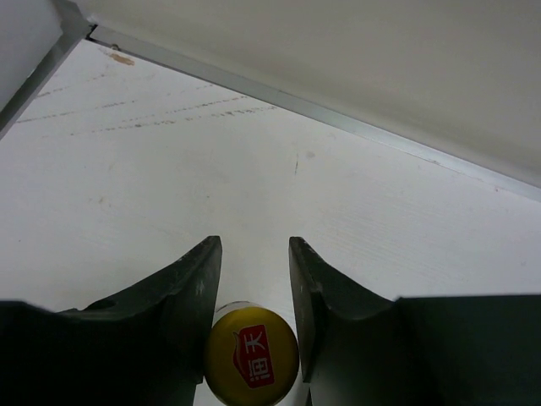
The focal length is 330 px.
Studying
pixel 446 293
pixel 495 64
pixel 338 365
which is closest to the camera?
pixel 338 365

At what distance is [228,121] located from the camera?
1.197 ft

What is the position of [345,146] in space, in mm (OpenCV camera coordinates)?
(91, -68, 368)

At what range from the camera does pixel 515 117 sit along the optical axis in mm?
320

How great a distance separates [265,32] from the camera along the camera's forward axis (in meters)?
0.338

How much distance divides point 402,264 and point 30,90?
1.601ft

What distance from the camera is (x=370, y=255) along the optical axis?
0.326m

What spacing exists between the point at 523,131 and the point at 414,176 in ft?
0.364

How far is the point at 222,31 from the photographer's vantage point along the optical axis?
0.357m

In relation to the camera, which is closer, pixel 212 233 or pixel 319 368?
pixel 319 368

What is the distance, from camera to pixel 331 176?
35.3 centimetres

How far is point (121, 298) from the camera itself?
8.0 cm

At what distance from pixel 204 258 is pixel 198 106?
29.1 cm

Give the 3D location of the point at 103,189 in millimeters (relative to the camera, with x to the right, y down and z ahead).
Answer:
(-158, -18, 323)

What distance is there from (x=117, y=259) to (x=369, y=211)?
252 millimetres

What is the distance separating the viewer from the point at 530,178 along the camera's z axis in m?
0.385

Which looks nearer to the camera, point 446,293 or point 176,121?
point 446,293

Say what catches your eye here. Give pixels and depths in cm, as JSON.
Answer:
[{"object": "metal strip", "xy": [338, 118], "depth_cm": 38.4}]
